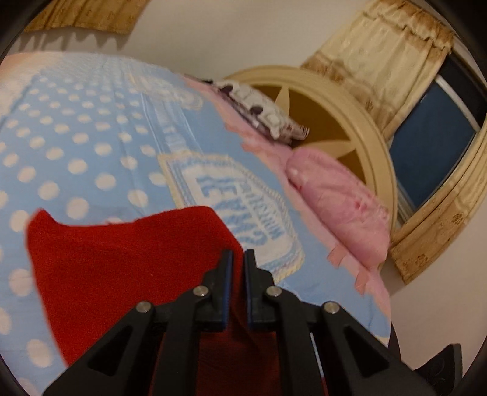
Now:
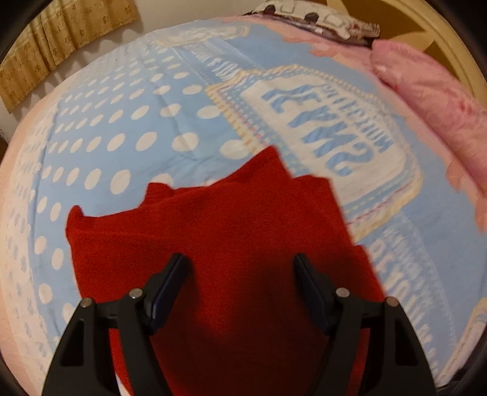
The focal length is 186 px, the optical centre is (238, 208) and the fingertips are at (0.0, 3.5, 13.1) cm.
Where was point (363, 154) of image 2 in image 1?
[259, 239]
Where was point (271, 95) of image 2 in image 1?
[203, 180]
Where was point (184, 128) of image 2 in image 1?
[138, 185]
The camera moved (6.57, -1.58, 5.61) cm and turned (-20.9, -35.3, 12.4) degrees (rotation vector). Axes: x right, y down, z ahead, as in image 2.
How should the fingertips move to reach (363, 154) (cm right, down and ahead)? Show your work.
In image 1: (259, 239)
Lens distortion: too large to triangulate
Estimated depth ≈ 19.6 cm
Right of the camera ≈ 16.4 cm
Down from the camera ≈ -6.9 cm
Offset = (right, down, depth) - fingertips = (16.4, -6.9, 19.6) - (0.0, 3.5, 13.1) = (16.4, -10.4, 6.5) cm
Between the fingers? no
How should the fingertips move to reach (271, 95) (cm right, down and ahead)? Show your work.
In image 1: (203, 180)
Lens distortion: too large to triangulate
Estimated depth ≈ 23.5 cm
Right of the camera ≈ 4.9 cm
Down from the camera ≈ -16.5 cm
Offset = (right, down, depth) - fingertips = (4.9, -16.5, 23.5) - (0.0, 3.5, 13.1) = (4.9, -20.0, 10.4) cm
Between the fingers? no
